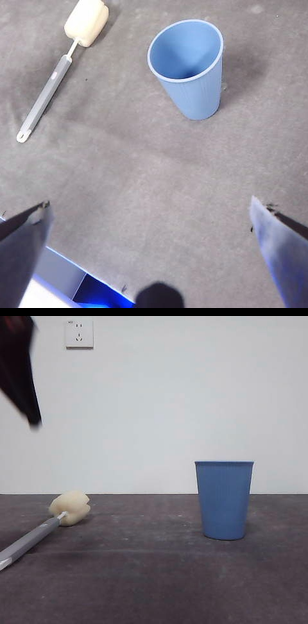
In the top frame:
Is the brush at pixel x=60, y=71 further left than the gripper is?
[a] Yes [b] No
[a]
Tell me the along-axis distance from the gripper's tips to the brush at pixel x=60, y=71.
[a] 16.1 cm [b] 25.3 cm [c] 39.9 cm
[c]
